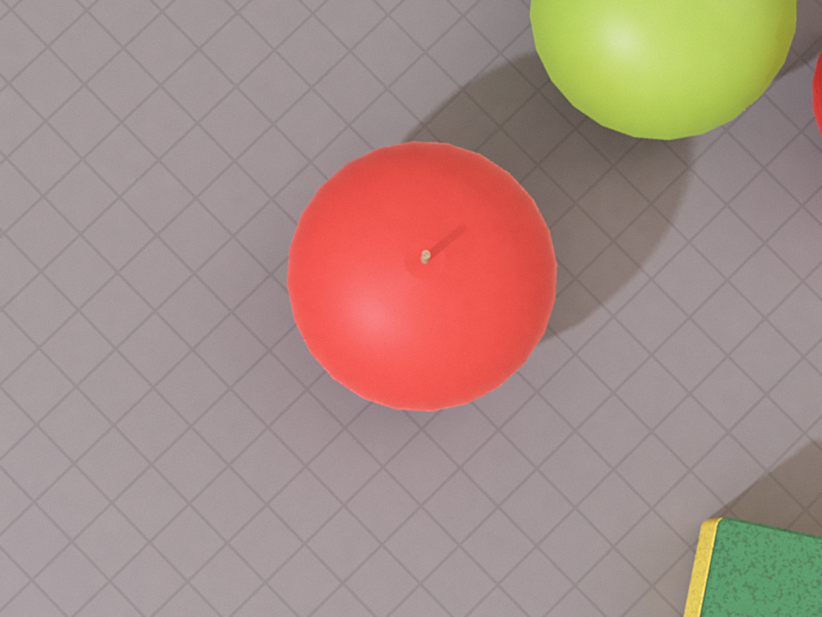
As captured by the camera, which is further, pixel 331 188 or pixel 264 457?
pixel 264 457

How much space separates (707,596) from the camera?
0.652 m

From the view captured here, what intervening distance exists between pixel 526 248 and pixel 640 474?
10.0 centimetres

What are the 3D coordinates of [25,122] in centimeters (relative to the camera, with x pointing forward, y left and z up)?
(70.3, 12.7, 6.1)

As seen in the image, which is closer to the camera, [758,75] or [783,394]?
[758,75]

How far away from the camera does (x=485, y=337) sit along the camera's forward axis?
2.066ft

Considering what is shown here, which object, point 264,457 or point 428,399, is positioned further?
point 264,457

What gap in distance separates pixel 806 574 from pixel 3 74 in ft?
0.997

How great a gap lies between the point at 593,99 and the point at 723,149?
0.069 meters

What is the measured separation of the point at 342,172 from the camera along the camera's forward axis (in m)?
0.649

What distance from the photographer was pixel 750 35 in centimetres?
64.1

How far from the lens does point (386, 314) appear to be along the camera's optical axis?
24.58 inches

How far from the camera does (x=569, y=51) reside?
2.134 ft

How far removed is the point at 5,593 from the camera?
0.685m

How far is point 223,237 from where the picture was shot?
700 mm

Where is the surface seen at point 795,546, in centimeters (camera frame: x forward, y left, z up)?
(65.4, -11.7, -7.3)

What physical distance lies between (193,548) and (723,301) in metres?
0.190

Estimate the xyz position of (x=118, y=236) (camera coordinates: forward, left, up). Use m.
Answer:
(0.699, 0.095, 0.023)

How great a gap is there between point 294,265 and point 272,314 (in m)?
0.055

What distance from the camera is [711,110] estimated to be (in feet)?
2.140

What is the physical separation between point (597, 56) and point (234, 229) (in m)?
0.136
